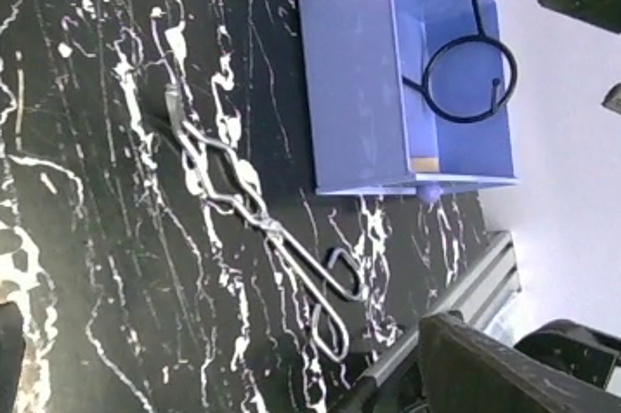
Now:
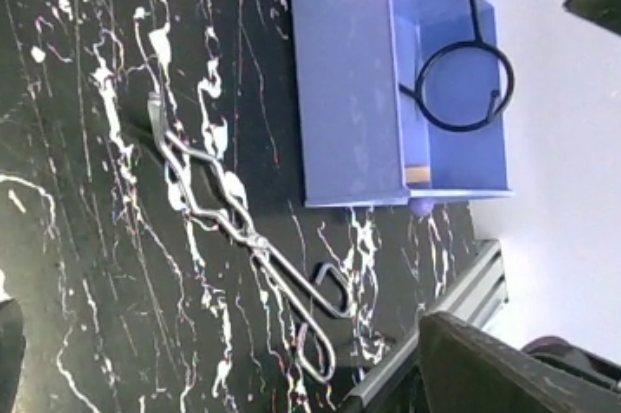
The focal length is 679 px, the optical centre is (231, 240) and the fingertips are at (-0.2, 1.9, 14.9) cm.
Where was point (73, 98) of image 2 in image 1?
[97, 89]
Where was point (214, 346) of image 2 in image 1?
[232, 322]
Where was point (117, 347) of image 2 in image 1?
[141, 320]
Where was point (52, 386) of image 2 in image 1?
[83, 353]
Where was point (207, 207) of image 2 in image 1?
[222, 192]
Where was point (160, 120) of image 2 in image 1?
[177, 110]
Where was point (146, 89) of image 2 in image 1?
[163, 82]
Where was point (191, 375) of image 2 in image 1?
[211, 349]
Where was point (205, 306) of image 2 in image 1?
[223, 285]
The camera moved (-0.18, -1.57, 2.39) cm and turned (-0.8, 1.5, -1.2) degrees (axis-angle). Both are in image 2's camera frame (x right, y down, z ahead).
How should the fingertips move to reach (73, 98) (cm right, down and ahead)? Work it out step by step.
Match in image 1: (97, 89)
Lens distortion: small
Corrected for the turn = (97, 89) rotated by (0.8, -1.5, 1.2) degrees = (81, 75)
Parallax in y = 75 - 98 = -23 px
Pixels from centre = 75 - 240 = -165 px
Depth = (focal length × move down - pixels from centre × move ahead) / parallax = (679 × (-1.57) - (-165) × 2.39) / (-23) = (-1066.03 - (-394.35)) / (-23) = -671.68 / (-23) = 29.2 cm
Right of the camera = (x - centre x) × depth / focal length = (73 - 231) × 29.2 / 679 = -6.8 cm
Down from the camera = (y - centre y) × depth / focal length = (98 - 240) × 29.2 / 679 = -6.1 cm
From the fingertips = (right, down, depth) - fingertips = (-6.8, -6.1, 29.2) - (-0.2, 1.9, 14.9) = (-6.6, -8.0, 14.3) cm
If I closed now, would that point be between the fingertips? no
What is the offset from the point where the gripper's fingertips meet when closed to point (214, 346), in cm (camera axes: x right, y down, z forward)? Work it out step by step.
Match in image 1: (232, 322)
Lens distortion: small
Corrected for the turn = (232, 322) rotated by (0.8, -1.5, 1.2) degrees = (213, 312)
Parallax in y = 312 - 346 = -34 px
Pixels from centre = 312 - 240 = 72 px
Depth = (focal length × move down - pixels from centre × move ahead) / parallax = (679 × (-1.57) - 72 × 2.39) / (-34) = (-1066.03 - 172.08) / (-34) = -1238.11 / (-34) = 36.4 cm
Right of the camera = (x - centre x) × depth / focal length = (214 - 231) × 36.4 / 679 = -0.9 cm
Down from the camera = (y - centre y) × depth / focal length = (346 - 240) × 36.4 / 679 = 5.7 cm
From the fingertips = (right, down, depth) - fingertips = (-0.9, 5.7, 36.4) - (-0.2, 1.9, 14.9) = (-0.7, 3.8, 21.5) cm
If I closed now, would that point be between the fingertips? no
